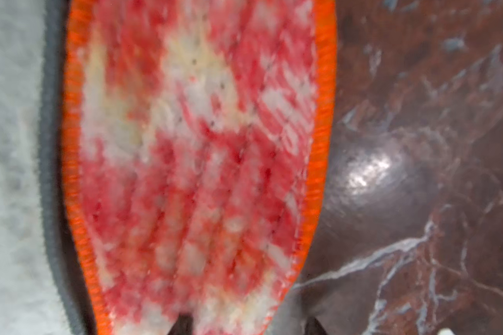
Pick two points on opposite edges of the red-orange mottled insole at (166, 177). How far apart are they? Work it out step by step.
Physical size ≈ 6.7 cm
Endpoints: (65, 177), (308, 177)
Size in pixels = 308 − 65 = 243 px
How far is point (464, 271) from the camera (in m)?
0.091
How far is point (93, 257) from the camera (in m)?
0.084
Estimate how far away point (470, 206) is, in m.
0.081
